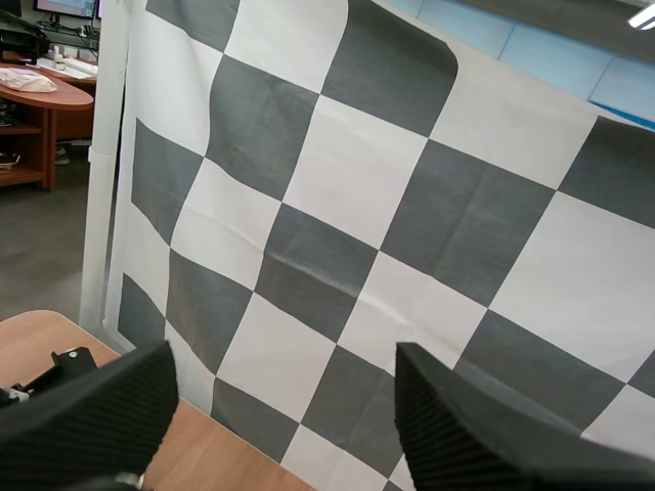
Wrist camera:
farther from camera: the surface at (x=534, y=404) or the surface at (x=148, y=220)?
the surface at (x=148, y=220)
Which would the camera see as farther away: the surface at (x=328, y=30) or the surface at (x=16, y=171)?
the surface at (x=16, y=171)
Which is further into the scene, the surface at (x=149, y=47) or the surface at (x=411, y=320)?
the surface at (x=149, y=47)
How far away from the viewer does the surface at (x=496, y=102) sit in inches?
16.9 inches
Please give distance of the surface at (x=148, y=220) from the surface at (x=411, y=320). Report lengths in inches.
18.5 inches
